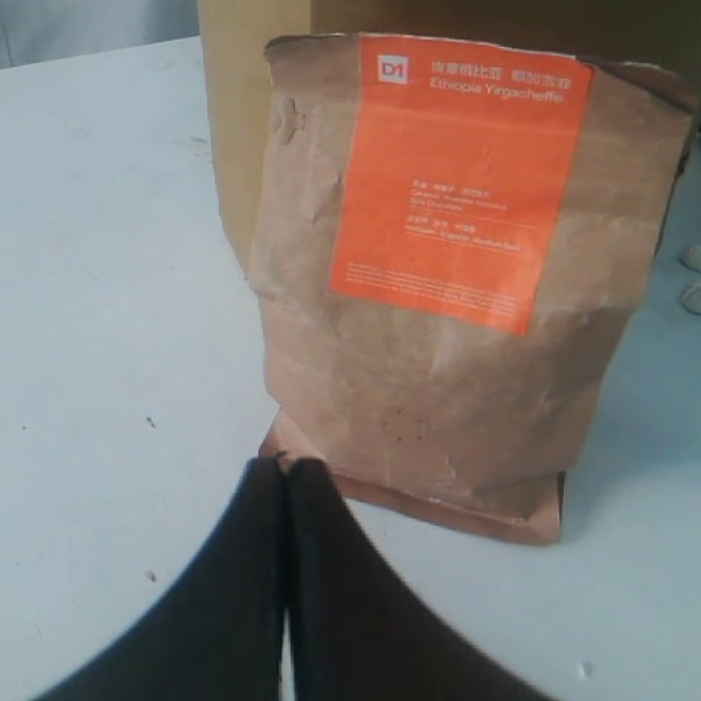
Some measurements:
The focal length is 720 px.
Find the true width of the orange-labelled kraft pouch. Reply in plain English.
Probably around 134 millimetres.
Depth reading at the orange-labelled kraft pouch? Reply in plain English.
That's 248 millimetres.
